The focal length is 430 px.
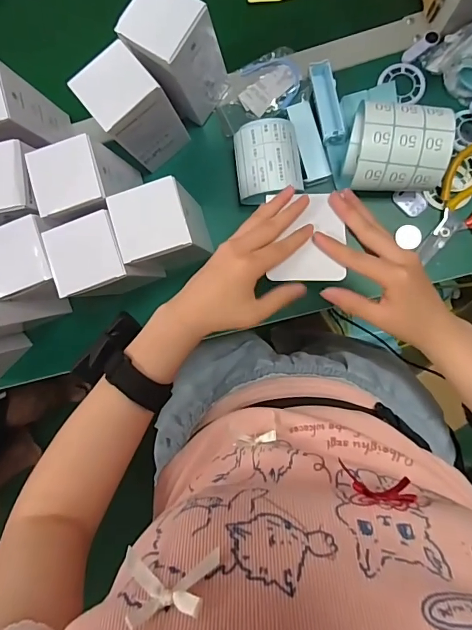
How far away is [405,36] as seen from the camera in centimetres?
52.0

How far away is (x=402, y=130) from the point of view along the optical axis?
1.493ft

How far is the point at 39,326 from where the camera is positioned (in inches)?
24.11

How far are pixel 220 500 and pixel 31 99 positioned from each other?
0.478 meters

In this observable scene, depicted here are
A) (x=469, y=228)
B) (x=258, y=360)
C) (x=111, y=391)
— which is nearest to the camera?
(x=111, y=391)

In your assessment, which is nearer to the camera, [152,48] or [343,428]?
[343,428]

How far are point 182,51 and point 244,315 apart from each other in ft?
0.902

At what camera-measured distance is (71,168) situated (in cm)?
41.1

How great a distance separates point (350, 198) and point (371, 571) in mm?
290

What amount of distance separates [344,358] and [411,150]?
236 mm

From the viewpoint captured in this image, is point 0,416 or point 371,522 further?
point 0,416

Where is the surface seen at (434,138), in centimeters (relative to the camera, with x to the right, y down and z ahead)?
(21.3, -19.3, 45.2)

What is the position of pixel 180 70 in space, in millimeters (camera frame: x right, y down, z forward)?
(-59, -258, 420)

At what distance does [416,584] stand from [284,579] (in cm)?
5.6

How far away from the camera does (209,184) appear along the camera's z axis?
0.596 metres

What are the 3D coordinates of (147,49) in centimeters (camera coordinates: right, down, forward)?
(-9.0, -26.7, 39.7)

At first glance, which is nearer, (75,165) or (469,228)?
(75,165)

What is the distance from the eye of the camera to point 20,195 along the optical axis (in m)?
0.421

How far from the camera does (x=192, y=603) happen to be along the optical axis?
20.1cm

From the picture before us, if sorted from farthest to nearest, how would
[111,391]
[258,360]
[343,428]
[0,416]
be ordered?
[0,416] > [258,360] > [111,391] > [343,428]

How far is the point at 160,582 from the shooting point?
0.695ft

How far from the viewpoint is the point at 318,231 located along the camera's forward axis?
1.242 feet

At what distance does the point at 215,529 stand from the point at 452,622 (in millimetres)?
104
